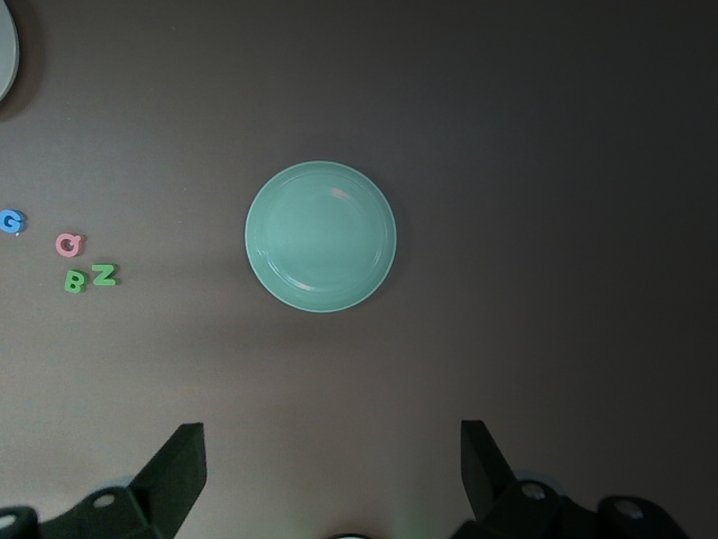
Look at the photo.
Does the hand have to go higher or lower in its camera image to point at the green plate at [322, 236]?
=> up
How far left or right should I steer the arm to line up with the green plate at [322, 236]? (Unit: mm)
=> left 38 millimetres
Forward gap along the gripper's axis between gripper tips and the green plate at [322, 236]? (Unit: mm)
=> 434 millimetres
